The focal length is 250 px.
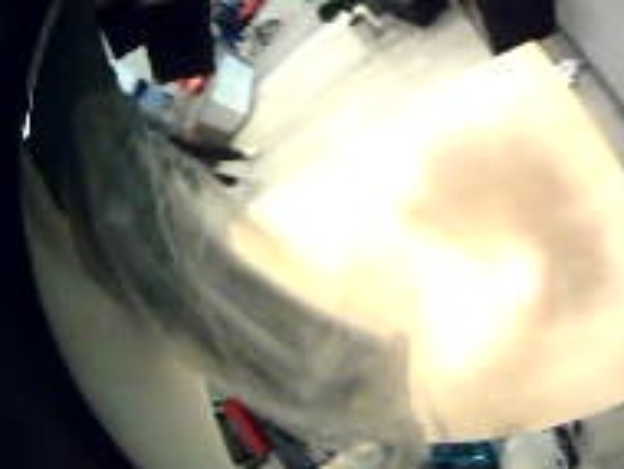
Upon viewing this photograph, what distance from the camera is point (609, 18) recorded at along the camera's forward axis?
160 mm

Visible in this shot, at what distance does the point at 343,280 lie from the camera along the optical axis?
2.014 feet

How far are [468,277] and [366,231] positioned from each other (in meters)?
0.247

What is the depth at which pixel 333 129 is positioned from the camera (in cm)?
175.5

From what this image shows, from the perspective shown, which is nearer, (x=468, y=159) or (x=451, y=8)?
(x=468, y=159)

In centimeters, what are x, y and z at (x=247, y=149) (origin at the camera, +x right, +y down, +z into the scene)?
(-72.3, -82.7, 272.9)

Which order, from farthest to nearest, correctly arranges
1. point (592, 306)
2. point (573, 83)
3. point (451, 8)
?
point (451, 8) > point (573, 83) > point (592, 306)

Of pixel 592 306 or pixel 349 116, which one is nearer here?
pixel 592 306

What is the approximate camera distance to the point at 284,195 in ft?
2.680

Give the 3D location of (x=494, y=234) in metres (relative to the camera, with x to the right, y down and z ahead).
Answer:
(0.298, 0.016, 0.348)

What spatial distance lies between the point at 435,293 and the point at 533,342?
0.201 meters

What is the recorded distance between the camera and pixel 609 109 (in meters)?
0.409

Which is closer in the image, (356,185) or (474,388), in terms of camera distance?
(474,388)

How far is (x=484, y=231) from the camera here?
361 millimetres

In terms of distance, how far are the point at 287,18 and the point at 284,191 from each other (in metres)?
3.534

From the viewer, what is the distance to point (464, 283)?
0.392m

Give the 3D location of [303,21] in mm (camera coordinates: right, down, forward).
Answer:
(-427, -2457, 2529)

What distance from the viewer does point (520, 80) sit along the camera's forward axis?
0.944ft

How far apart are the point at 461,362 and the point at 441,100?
1.795 ft

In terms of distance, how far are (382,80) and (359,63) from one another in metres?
0.343

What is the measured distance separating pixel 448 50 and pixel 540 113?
1261 millimetres

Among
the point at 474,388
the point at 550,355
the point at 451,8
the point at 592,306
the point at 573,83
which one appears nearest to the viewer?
the point at 592,306

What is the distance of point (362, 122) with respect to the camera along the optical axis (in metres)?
1.546
